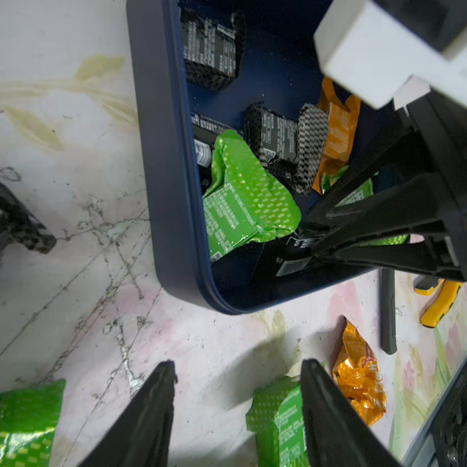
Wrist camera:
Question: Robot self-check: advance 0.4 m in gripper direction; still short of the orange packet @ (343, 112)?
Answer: no

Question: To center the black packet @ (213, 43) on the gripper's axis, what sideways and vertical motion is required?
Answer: left 0.015 m and up 0.110 m

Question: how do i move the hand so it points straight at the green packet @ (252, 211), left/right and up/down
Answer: right 0.008 m and up 0.029 m

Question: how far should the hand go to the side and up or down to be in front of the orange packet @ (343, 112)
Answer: right 0.092 m and up 0.069 m

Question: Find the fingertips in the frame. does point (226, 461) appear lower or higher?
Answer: lower

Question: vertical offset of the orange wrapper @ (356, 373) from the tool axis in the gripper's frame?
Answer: down 0.112 m

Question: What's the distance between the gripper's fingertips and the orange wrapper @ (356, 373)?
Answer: approx. 0.169 m

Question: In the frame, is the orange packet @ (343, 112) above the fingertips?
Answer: yes

